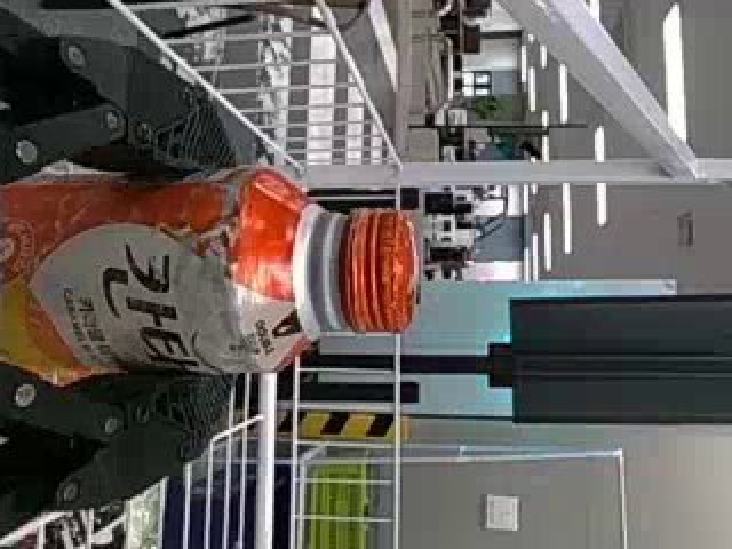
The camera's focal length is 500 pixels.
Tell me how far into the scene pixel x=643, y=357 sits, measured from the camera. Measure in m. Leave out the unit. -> 1.207
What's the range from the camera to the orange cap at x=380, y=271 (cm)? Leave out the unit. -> 13.5
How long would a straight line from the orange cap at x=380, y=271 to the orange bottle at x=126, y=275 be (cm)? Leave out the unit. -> 6.8
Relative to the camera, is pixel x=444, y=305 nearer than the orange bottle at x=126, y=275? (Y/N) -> N
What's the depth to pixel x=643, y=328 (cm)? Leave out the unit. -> 121.6
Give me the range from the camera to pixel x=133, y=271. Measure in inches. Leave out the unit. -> 5.4
